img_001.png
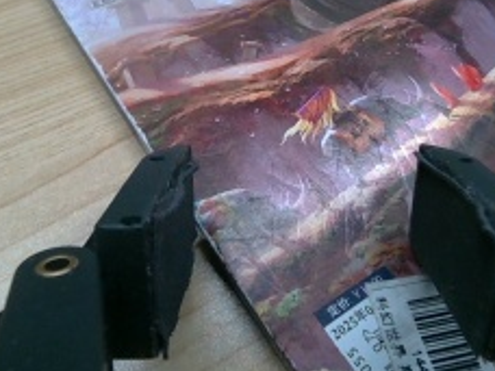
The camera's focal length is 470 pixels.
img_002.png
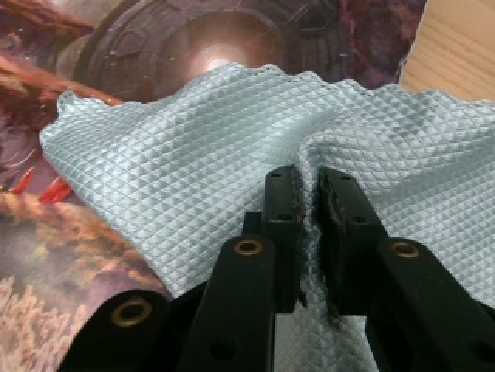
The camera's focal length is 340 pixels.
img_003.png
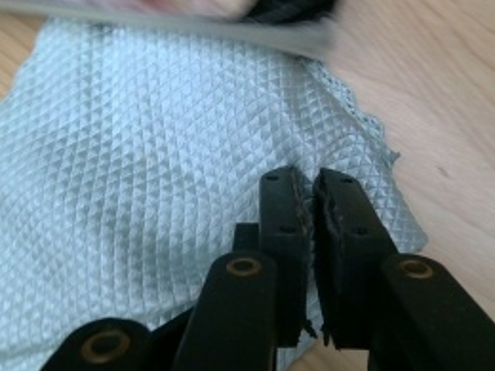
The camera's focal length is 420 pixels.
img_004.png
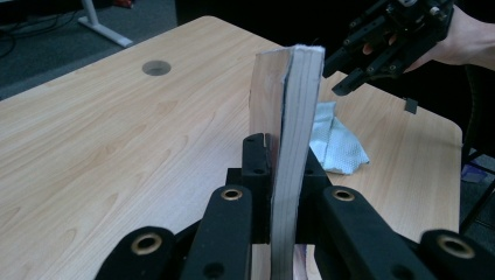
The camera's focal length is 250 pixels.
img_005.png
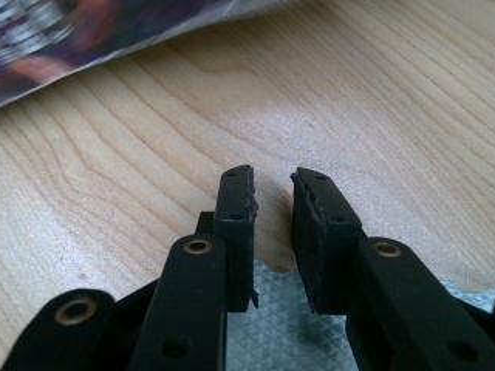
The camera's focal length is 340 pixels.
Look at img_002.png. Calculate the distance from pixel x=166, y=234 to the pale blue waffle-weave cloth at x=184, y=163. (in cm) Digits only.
1.9

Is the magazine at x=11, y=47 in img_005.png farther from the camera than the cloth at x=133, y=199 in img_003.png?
Yes.

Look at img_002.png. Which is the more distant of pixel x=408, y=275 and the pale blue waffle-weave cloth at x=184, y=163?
pale blue waffle-weave cloth at x=184, y=163

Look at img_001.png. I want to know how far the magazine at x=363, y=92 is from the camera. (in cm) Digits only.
12.5

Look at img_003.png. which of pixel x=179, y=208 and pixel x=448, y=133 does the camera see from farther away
pixel x=448, y=133

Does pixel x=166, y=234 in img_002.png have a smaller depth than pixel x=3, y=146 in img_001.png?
Yes.

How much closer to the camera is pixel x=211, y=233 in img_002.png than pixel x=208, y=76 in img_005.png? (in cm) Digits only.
3.3

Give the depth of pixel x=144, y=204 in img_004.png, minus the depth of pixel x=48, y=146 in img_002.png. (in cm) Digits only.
18.2

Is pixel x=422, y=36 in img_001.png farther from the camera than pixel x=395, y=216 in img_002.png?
Yes.

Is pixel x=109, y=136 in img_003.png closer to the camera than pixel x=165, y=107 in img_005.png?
Yes.

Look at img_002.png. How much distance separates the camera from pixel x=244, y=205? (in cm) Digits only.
9.3

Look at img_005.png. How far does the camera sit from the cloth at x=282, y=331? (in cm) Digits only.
10.0

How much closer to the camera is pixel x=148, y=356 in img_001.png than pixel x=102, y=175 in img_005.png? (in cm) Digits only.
3.9

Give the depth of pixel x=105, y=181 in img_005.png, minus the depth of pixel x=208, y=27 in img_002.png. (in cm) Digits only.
-2.2

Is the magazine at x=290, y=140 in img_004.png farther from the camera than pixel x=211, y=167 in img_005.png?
No.

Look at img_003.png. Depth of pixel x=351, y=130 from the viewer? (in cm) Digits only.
9.4

